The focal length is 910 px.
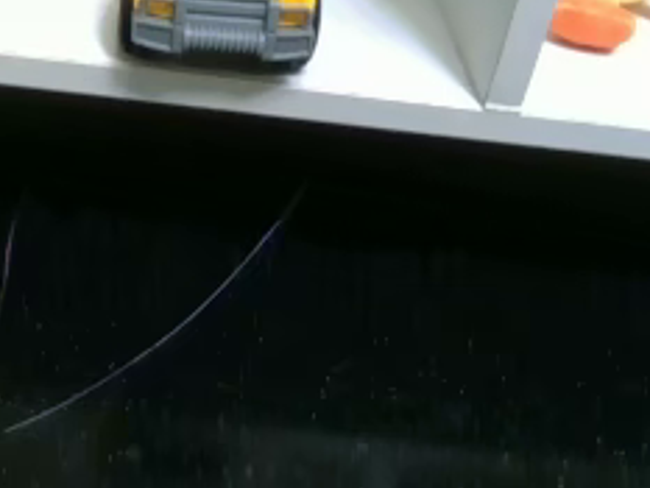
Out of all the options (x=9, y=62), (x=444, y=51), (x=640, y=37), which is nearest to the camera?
(x=9, y=62)

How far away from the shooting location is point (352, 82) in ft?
0.98

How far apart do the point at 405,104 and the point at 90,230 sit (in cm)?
14.3

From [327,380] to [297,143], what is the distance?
15.2 centimetres

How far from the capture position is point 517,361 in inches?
13.75

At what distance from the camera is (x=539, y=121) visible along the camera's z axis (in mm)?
301

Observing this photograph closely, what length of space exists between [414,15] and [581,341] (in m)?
0.14

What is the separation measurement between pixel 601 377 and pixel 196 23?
7.83 inches

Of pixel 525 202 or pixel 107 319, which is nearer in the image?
pixel 107 319

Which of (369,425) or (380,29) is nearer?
(369,425)

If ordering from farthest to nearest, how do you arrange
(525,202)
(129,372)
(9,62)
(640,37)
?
(525,202)
(640,37)
(129,372)
(9,62)

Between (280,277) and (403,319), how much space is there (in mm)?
50

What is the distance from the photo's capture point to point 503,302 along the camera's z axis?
37.5 centimetres

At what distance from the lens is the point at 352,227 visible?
0.40 metres

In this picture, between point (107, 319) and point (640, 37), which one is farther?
point (640, 37)

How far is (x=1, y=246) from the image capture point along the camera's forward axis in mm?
342

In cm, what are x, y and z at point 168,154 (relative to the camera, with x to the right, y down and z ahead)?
(-7.3, -4.1, 41.3)

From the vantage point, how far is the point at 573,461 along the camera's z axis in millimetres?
315

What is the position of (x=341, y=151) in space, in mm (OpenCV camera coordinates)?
(7, -45, 440)

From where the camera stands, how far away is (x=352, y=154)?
0.44 m

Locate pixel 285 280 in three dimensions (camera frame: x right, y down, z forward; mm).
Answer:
(-16, 14, 359)

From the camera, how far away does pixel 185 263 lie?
0.36 metres

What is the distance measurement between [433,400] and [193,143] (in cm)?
17.2
